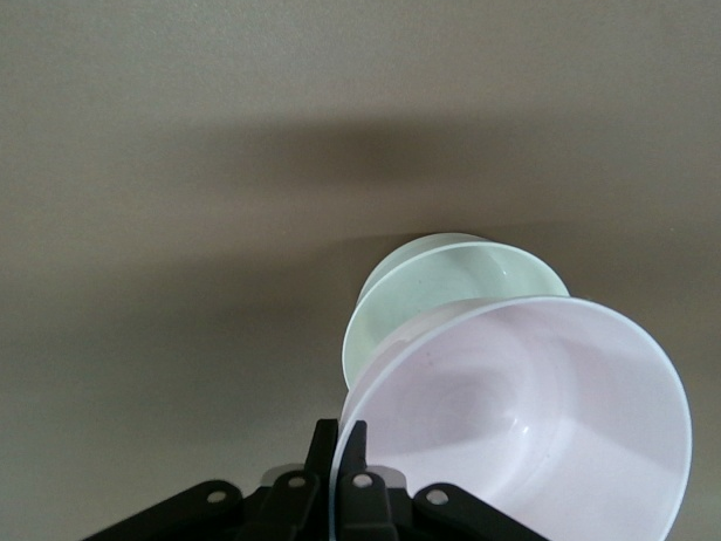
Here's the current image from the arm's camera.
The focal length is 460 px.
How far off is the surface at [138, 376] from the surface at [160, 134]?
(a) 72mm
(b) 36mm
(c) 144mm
(c) 144mm
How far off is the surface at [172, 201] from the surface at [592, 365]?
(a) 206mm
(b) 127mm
(a) 206mm
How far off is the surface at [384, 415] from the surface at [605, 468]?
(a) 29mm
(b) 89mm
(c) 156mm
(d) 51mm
(b) 89mm
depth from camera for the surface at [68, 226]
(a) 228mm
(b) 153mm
(a) 228mm
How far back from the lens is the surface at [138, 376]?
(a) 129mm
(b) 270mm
(b) 270mm
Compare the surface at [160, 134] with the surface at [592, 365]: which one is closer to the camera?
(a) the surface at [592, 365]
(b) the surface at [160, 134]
(a) the surface at [592, 365]
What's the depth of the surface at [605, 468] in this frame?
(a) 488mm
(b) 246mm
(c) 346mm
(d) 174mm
(d) 174mm
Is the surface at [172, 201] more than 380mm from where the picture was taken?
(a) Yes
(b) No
(b) No
